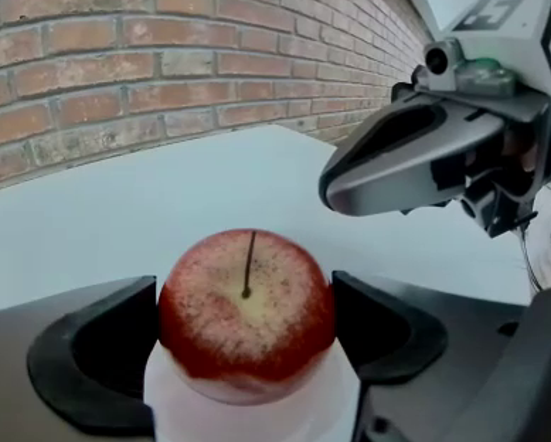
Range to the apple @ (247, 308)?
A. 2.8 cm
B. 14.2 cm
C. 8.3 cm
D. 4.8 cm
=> C.
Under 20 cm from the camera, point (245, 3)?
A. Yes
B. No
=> B.
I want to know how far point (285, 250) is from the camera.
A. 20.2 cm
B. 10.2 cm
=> B.
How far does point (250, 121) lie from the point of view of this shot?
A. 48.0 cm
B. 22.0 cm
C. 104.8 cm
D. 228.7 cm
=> A.
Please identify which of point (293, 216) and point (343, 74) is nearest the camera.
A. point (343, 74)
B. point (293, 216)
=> B.
